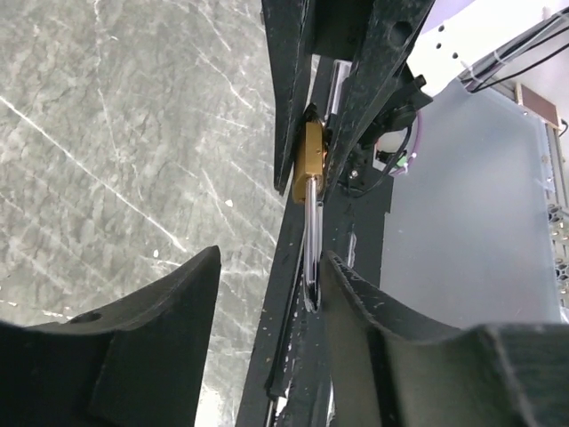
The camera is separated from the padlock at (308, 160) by 14 centimetres.
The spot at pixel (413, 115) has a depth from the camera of 44 centimetres.
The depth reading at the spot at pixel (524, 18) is 35 centimetres.
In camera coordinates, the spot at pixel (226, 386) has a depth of 37 centimetres.
